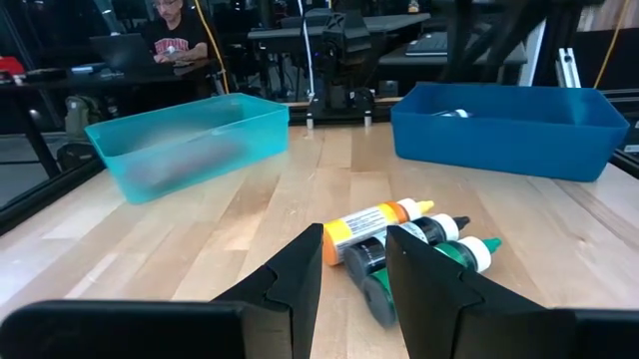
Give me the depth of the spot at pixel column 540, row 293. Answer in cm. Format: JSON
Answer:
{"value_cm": 23.8}
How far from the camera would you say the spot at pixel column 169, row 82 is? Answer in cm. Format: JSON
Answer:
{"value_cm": 188.4}
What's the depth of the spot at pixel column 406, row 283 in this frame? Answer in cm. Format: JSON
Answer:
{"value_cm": 8.5}
